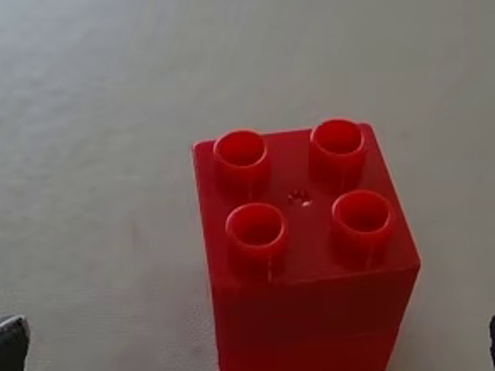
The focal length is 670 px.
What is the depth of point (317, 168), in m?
0.112
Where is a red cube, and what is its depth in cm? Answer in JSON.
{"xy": [312, 261], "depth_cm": 10.4}
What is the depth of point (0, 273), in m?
0.145
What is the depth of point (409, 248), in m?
0.105
